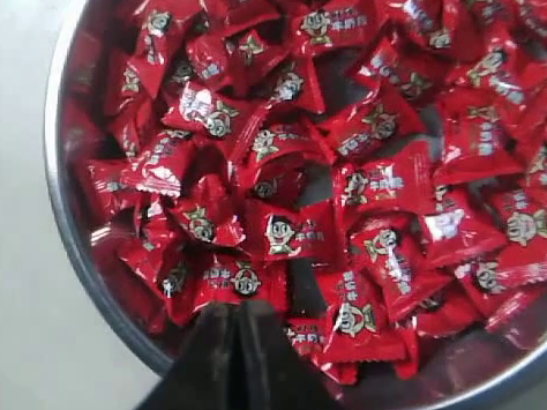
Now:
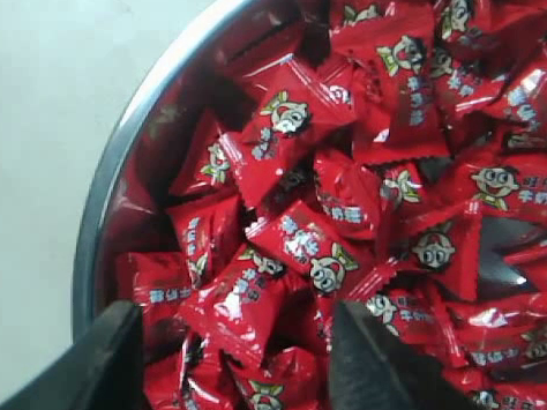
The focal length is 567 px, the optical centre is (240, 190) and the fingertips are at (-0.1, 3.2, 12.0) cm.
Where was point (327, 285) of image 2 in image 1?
[219, 131]
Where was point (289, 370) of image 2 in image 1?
[205, 193]
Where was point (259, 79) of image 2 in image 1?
[142, 12]
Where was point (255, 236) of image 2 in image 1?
[167, 118]
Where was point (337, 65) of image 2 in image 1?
out of view
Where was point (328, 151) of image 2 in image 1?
[194, 39]
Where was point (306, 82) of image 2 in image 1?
out of view
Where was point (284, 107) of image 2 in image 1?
[154, 18]
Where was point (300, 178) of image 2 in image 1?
[189, 71]
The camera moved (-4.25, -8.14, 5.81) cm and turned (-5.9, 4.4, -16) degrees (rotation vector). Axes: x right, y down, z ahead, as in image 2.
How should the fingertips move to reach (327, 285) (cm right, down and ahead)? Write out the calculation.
Same point in image 1: (219, 131)
Lens distortion: small
With the camera's turn undone = (219, 131) rotated by (5.9, -4.4, 16) degrees = (201, 62)
Shift in y = 62 − 285 = -223 px
Pixels from centre = 62 − 190 = -128 px
Depth = (focal length × move down − pixels from centre × move ahead) ÷ shift = (567 × (-8.14) − (-128) × 5.81) ÷ (-223) = (-4615.38 − (-743.68)) ÷ (-223) = -3871.7 ÷ (-223) = 17.4 cm
Right of the camera = (x − centre x) × depth ÷ focal length = (327 − 240) × 17.4 ÷ 567 = 2.7 cm
Down from the camera = (y − centre y) × depth ÷ focal length = (285 − 190) × 17.4 ÷ 567 = 2.9 cm
Offset = (right, down, depth) − fingertips = (2.7, 2.9, 17.4) − (-0.1, 3.2, 12.0) = (2.8, -0.3, 5.4) cm
Would the fingertips close on that exact spot? no
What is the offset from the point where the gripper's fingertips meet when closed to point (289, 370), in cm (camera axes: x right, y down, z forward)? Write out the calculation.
Same point in image 1: (205, 193)
Lens distortion: small
With the camera's turn undone = (205, 193) rotated by (5.9, -4.4, 16) degrees = (170, 119)
Shift in y = 119 − 370 = -251 px
Pixels from centre = 119 − 190 = -71 px
Depth = (focal length × move down − pixels from centre × move ahead) ÷ shift = (567 × (-8.14) − (-71) × 5.81) ÷ (-251) = (-4615.38 − (-412.51)) ÷ (-251) = -4202.87 ÷ (-251) = 16.7 cm
Right of the camera = (x − centre x) × depth ÷ focal length = (289 − 240) × 16.7 ÷ 567 = 1.4 cm
Down from the camera = (y − centre y) × depth ÷ focal length = (370 − 190) × 16.7 ÷ 567 = 5.3 cm
Offset = (right, down, depth) − fingertips = (1.4, 5.3, 16.7) − (-0.1, 3.2, 12.0) = (1.5, 2.1, 4.7) cm
Would the fingertips close on that exact spot? no
